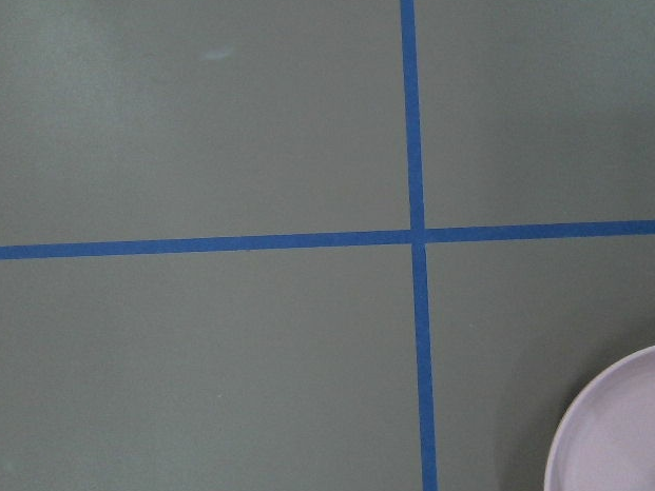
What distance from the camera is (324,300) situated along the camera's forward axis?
35.2 centimetres

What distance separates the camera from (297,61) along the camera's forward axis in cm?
36.1

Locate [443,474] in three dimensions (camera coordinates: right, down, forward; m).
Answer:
(0.081, 0.160, 0.341)

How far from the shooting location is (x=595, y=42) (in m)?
0.349

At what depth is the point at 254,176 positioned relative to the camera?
359 mm

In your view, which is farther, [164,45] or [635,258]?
[164,45]

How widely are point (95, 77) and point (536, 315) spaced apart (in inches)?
14.48

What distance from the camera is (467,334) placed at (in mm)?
344

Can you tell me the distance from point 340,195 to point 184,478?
234 mm

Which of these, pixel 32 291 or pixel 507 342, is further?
pixel 32 291

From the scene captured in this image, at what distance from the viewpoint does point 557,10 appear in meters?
0.352

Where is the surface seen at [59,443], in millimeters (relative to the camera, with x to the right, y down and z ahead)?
(-197, 146, 358)

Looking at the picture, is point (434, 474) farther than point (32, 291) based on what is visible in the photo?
No

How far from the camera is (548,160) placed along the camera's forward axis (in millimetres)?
347

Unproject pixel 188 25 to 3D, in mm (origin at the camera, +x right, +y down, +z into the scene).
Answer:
(-105, -165, 368)

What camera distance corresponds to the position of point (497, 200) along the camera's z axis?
1.142 ft

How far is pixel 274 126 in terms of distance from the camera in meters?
0.360

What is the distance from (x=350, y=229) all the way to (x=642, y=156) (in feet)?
0.692

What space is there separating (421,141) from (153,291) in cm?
22.4

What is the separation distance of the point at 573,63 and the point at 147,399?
0.391 metres

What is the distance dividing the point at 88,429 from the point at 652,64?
48.4 cm
